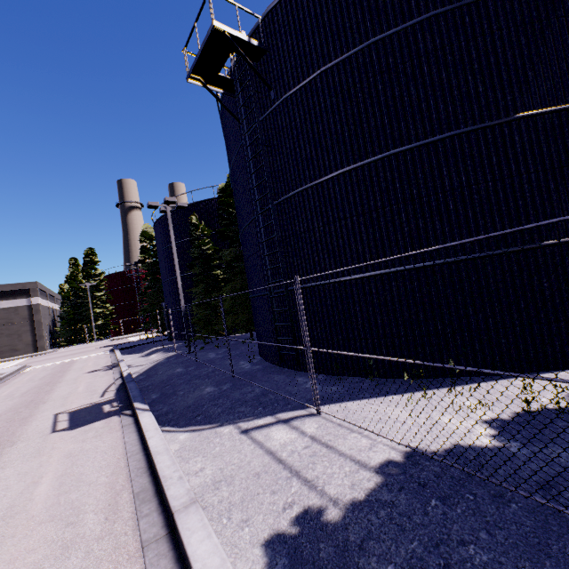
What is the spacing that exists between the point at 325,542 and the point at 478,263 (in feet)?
21.8

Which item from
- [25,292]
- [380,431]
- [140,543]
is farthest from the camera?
[25,292]

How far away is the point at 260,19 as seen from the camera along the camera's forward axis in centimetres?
970

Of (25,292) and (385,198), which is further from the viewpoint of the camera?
(25,292)

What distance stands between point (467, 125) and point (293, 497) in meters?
8.79

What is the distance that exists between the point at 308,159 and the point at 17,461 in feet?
36.4

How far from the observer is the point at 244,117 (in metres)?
10.4

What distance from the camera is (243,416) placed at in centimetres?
729

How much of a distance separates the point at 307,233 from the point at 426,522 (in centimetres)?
743

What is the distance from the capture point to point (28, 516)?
4.70 meters

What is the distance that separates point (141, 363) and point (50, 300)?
49.6 meters

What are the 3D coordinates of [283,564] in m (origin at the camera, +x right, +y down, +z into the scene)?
(-0.02, 3.29, 3.34)

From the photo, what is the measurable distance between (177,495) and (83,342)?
195ft

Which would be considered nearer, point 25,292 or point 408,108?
point 408,108

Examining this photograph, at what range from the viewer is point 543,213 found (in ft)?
22.0

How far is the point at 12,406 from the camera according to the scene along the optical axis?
492 inches

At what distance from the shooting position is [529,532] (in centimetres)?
290

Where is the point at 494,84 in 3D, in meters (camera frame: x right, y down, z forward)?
(5.10, -4.84, 6.90)

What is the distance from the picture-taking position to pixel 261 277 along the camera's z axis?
11.6 metres

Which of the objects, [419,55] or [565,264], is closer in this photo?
[565,264]

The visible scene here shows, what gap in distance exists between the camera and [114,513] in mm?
4418

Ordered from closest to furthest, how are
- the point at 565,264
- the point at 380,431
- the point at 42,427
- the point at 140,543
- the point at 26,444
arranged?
the point at 140,543
the point at 380,431
the point at 565,264
the point at 26,444
the point at 42,427

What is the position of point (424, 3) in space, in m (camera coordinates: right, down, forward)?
(3.56, -7.16, 7.24)
